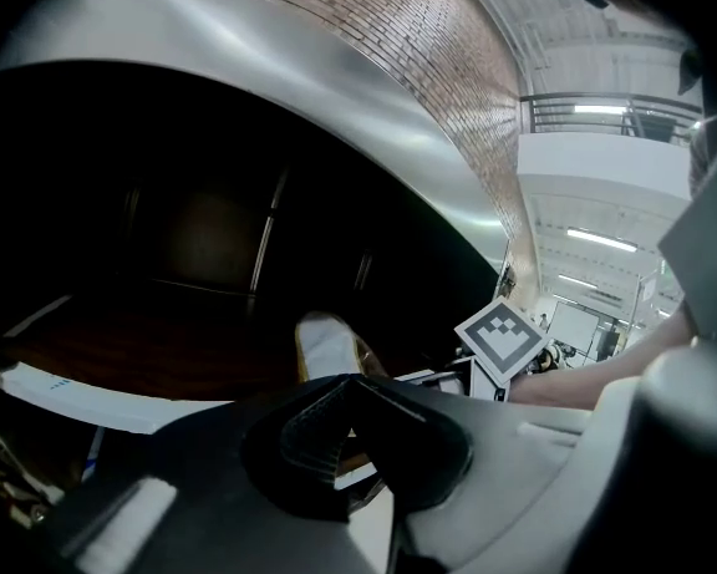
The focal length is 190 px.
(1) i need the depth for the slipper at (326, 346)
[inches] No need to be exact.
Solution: about 11 inches
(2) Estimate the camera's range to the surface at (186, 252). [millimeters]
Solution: about 353 millimeters
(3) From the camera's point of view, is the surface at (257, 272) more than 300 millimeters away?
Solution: yes
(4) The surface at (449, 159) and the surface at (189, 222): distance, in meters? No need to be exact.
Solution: about 0.53 meters
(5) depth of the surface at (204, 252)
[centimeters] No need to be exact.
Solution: about 38 centimeters
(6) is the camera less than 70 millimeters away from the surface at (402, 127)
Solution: no
